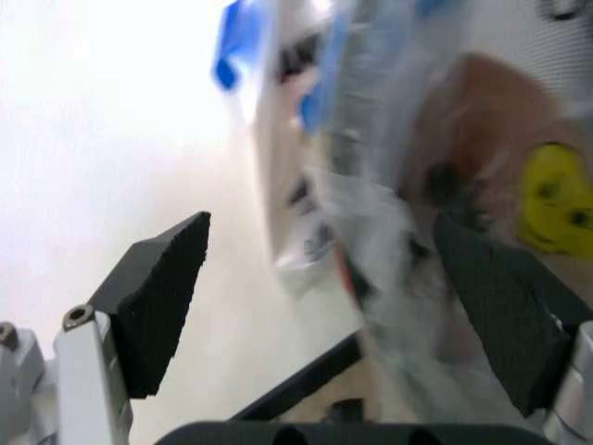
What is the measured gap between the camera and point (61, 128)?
352 mm

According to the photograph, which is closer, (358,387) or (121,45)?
(121,45)

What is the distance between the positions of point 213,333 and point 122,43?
32.9 centimetres

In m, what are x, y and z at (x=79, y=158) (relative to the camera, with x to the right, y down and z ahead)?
(-0.264, -0.061, 0.366)

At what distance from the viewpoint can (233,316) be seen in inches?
19.29

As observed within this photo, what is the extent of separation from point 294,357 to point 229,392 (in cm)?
12.3

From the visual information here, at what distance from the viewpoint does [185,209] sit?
421mm

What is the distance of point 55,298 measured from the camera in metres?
0.400

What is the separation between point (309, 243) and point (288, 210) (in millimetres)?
53

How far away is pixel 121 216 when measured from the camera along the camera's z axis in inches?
15.67

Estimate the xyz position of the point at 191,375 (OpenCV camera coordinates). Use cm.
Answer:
(-17.0, 18.6, 49.5)

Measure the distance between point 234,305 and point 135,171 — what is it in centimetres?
20.8

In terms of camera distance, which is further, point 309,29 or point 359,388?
point 359,388

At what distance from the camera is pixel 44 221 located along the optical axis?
1.223ft

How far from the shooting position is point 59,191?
0.369 metres

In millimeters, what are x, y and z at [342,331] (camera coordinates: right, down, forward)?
(90, 149, 567)

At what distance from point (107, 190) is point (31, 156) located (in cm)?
8.2

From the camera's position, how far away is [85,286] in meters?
0.407

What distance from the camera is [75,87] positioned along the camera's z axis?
0.346 meters

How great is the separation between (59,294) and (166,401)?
203mm

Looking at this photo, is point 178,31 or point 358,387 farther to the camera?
point 358,387
